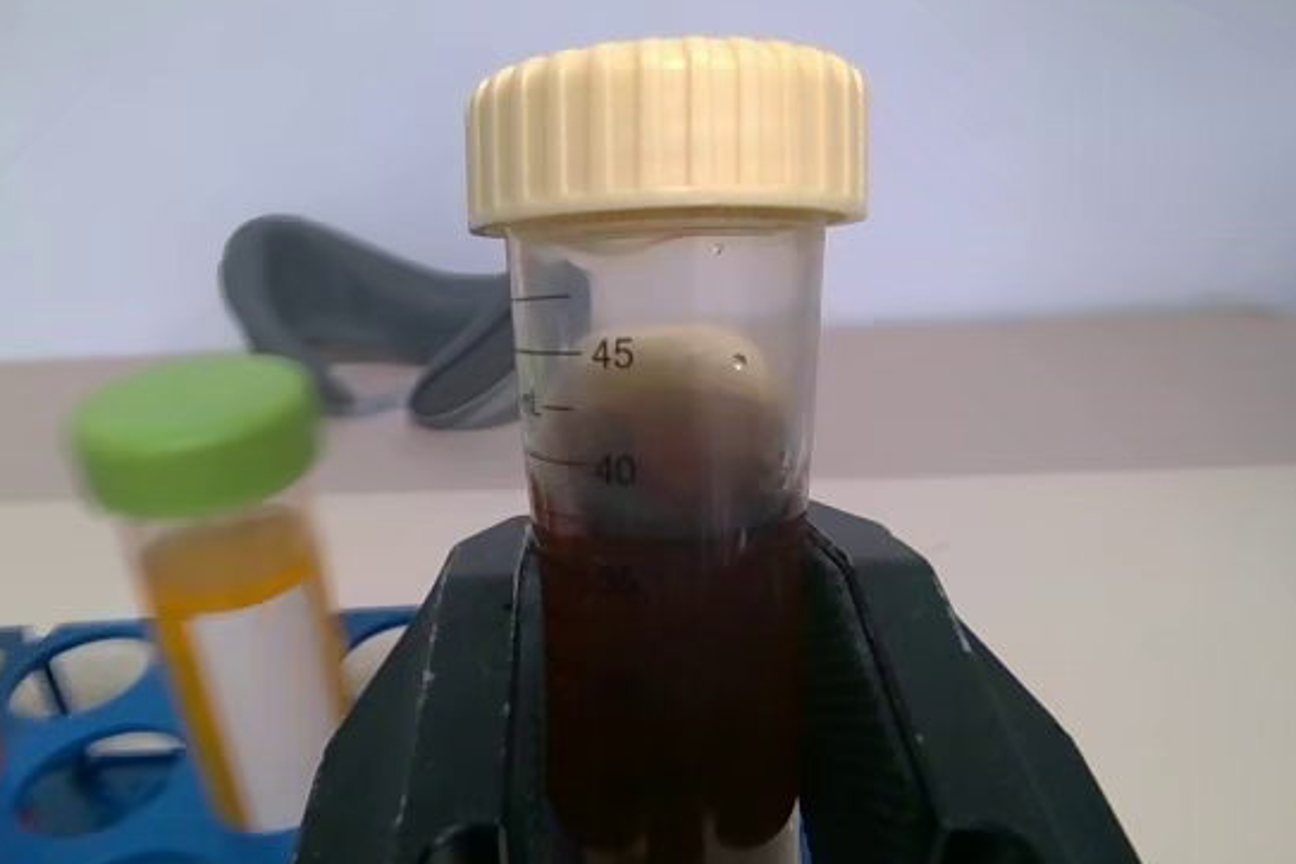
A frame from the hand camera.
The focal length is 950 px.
[request] is the light-green cap at pixel (204, 435) thinner than 7 cm across
True or false?
[reply] True.
